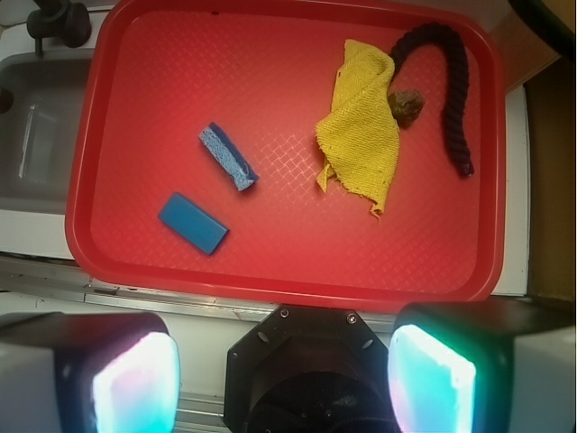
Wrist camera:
Given 200 millimetres, is the smooth blue block nearer the camera than that? Return a boolean. (Use "N/A" if it's out of view.) -> false
